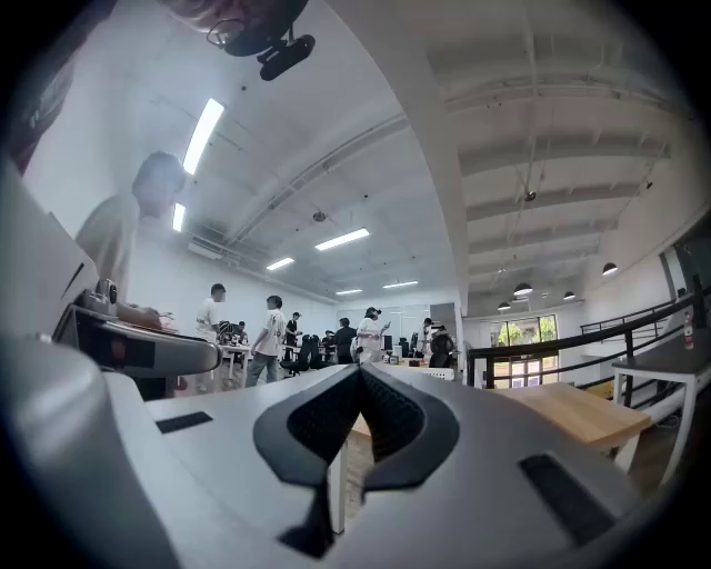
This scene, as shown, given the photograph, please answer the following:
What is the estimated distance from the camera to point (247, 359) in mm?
2396

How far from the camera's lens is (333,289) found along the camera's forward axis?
22.188ft

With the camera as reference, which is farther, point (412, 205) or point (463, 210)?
point (412, 205)

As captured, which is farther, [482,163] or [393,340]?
[393,340]

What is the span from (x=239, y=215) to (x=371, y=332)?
3817 mm

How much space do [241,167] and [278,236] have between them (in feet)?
7.504

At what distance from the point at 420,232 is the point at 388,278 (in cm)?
280.0

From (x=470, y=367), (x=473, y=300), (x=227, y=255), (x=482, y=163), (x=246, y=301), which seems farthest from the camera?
(x=473, y=300)

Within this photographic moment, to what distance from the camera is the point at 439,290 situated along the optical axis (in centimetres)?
563.1

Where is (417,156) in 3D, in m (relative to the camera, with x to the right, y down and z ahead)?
(0.869, -1.945, 2.135)

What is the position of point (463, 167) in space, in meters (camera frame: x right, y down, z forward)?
(1.631, -1.832, 2.089)

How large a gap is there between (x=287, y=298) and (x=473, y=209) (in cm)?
636.5

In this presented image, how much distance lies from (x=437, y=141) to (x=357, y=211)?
2.795m

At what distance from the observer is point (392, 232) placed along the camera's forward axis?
405.8 cm

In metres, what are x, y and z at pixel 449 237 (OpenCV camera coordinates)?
(0.962, -0.500, 1.659)

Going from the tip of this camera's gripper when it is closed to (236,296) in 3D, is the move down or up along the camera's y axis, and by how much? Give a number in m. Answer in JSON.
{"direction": "down", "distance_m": 0.345}

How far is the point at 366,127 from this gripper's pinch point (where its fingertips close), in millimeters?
2536

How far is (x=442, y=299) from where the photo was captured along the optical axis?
5.488 meters

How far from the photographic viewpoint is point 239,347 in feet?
7.946

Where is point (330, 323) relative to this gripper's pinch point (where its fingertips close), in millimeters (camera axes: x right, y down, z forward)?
(-1229, 1636, 6761)

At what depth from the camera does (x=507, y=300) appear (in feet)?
17.668

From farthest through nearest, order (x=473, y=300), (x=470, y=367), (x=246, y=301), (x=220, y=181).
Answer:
(x=473, y=300) > (x=246, y=301) > (x=220, y=181) > (x=470, y=367)

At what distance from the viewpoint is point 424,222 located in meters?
3.595

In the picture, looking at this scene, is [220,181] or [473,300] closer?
[220,181]

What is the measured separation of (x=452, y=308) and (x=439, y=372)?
5.299 metres

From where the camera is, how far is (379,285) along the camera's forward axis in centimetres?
654.2

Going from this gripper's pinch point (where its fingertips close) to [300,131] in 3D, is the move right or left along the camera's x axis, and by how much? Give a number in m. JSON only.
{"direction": "left", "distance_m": 0.782}
